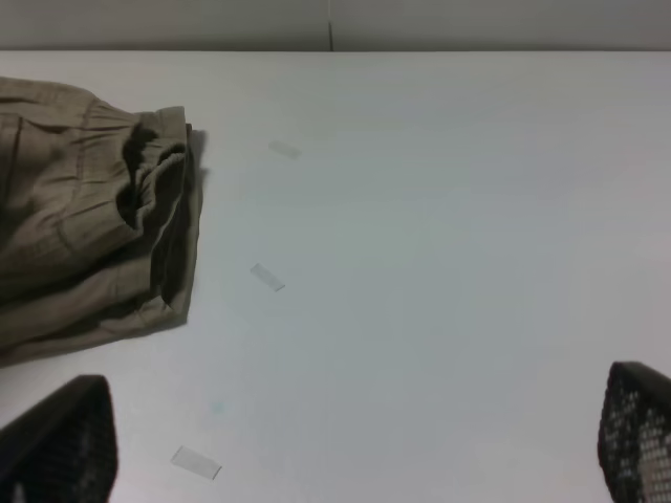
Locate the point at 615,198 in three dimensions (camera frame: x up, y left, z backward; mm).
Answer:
(45, -232, -538)

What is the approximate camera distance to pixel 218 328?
0.47 m

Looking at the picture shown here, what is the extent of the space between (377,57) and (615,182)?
28.3cm

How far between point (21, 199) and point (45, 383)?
0.13 metres

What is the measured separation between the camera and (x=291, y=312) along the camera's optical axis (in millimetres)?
474

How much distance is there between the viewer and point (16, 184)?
45.0 centimetres

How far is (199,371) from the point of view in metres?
0.45

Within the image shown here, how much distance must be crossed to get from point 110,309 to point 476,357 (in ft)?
0.87

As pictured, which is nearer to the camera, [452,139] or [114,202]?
[114,202]

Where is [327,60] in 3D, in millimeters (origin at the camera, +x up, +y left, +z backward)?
(207, 11, -692)

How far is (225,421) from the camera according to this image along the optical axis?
0.42 m

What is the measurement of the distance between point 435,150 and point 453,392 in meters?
0.25

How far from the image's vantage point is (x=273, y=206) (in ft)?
1.80

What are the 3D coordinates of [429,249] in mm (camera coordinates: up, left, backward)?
(2, -73, -509)

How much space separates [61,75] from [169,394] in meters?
0.42

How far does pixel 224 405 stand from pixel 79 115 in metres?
0.25

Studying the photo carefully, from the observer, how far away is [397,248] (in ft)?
1.68

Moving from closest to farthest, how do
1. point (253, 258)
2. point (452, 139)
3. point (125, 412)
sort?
point (125, 412) → point (253, 258) → point (452, 139)

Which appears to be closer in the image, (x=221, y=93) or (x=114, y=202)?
(x=114, y=202)

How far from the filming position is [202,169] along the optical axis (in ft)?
1.91

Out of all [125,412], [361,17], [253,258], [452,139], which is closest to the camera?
[125,412]

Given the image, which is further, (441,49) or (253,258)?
(441,49)

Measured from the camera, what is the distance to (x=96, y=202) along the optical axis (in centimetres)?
45.0
